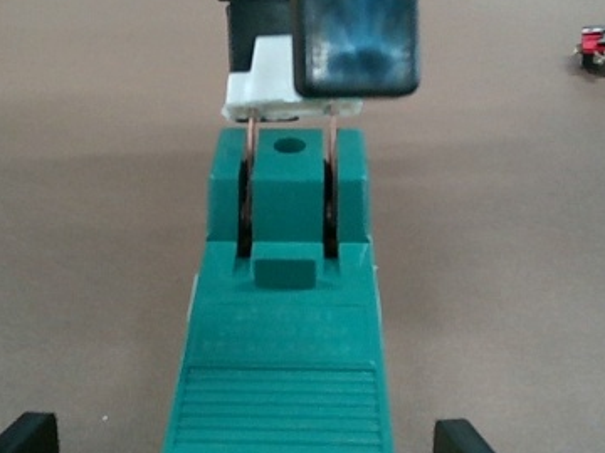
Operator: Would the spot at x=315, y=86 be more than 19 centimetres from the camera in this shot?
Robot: no
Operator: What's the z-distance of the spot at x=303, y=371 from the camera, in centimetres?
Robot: 13.3 centimetres
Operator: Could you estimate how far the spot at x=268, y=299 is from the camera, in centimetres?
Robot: 15.0 centimetres
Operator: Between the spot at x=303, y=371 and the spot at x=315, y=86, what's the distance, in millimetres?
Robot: 59 millimetres
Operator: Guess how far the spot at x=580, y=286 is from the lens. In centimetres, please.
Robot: 20.2 centimetres
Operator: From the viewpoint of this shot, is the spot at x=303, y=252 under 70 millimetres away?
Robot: no
